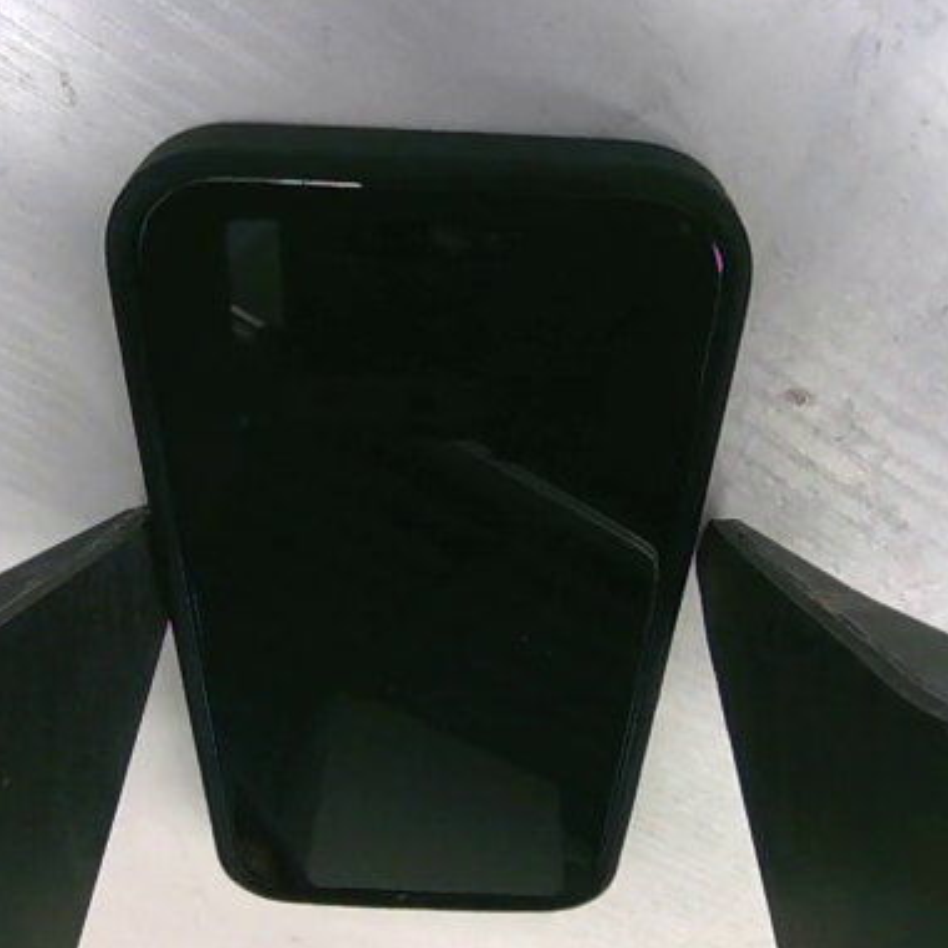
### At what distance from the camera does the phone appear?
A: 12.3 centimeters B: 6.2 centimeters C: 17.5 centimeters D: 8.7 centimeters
A

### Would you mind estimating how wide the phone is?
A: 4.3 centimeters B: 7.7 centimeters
B

